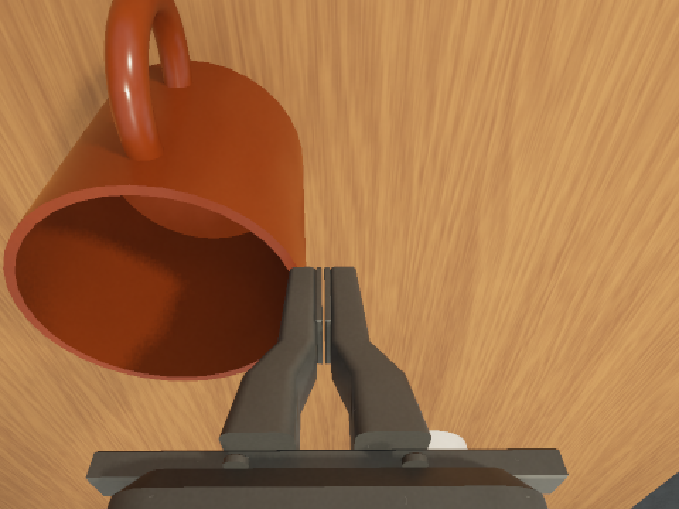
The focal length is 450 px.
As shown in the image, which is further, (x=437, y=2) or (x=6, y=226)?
(x=6, y=226)

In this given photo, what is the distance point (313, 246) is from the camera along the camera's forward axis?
241mm

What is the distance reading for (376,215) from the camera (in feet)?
0.754

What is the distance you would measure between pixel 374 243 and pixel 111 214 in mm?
131

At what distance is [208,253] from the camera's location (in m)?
0.218

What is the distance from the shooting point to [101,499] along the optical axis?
0.469 metres

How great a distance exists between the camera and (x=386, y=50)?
17.4 cm

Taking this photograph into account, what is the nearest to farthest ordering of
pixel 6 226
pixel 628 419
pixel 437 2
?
pixel 437 2 → pixel 6 226 → pixel 628 419

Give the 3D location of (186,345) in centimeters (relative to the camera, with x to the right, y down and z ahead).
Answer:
(-6.2, 3.7, 17.8)

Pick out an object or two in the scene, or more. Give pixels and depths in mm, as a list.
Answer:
- mug [160,252]: 207 mm

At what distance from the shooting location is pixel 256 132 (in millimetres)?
152

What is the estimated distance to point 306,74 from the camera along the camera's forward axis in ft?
0.582

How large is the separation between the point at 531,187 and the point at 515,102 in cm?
4.9

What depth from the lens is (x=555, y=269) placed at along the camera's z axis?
268 millimetres

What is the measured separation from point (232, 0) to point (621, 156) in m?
0.186

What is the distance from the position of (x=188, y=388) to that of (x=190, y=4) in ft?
0.863

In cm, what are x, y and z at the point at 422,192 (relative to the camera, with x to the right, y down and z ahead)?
(4.0, -3.0, 22.2)
